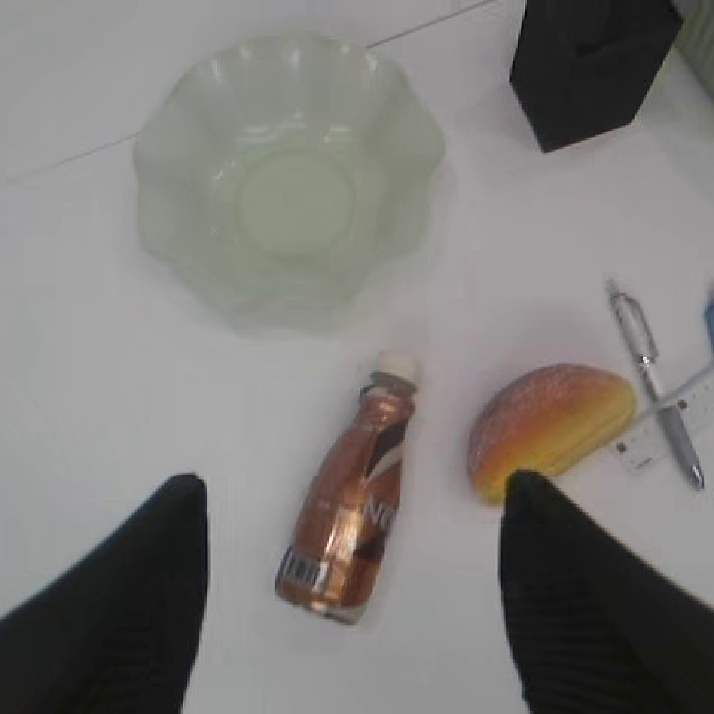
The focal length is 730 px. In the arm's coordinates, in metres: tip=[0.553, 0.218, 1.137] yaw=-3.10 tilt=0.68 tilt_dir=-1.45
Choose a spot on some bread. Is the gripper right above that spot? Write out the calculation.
Bread: pixel (560, 412)
Going straight down, the gripper lands at: (384, 557)
Error right in the image: about 0.106 m
Error up in the image: about 0.083 m
Image right, in the arm's axes = (cos(yaw), sin(yaw)) = (cos(-3.10), sin(-3.10)) = (-0.999, -0.042)
Image up, in the arm's axes = (-sin(yaw), cos(yaw)) = (0.042, -0.999)
Move = error right * image right + error up * image up = 0.106 * (-0.999, -0.042) + 0.083 * (0.042, -0.999) = (-0.102, -0.087) m
Target = tip + move = (0.553, 0.218) + (-0.102, -0.087) = (0.451, 0.131) m
Distance to move = sqrt((-0.102)^2 + (-0.087)^2) = 0.134 m
Lined up (within 0.02 m)? 0.134 >= 0.02, so no
